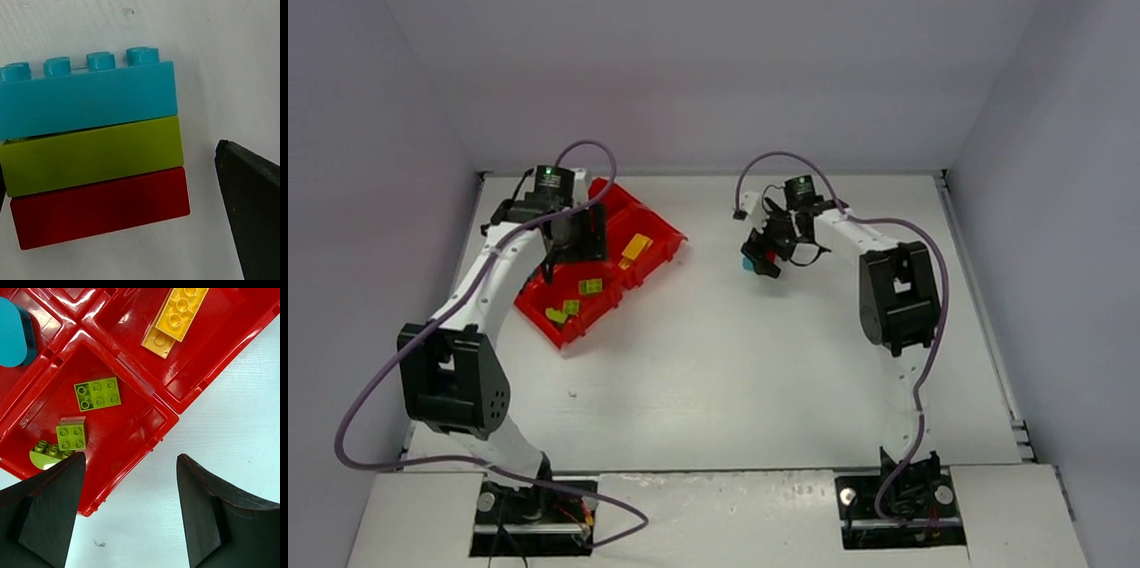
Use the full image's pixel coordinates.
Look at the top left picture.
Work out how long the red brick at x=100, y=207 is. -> 6.2 centimeters
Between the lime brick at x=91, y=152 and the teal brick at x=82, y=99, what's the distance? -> 1.9 centimeters
